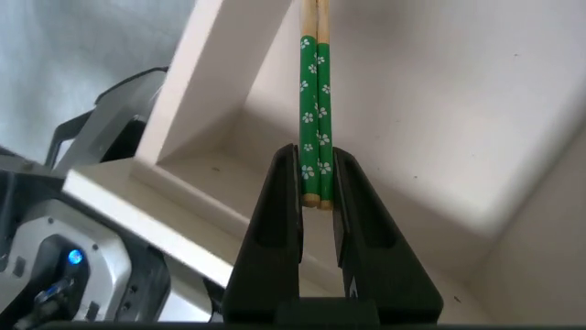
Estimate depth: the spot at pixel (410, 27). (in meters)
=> 0.303 meters
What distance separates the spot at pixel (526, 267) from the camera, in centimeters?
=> 26.1 centimeters
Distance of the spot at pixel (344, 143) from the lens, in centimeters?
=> 34.2 centimeters
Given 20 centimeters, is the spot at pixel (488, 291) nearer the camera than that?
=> no
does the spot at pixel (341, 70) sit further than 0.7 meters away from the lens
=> no
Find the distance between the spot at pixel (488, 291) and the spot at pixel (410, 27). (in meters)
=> 0.275 meters
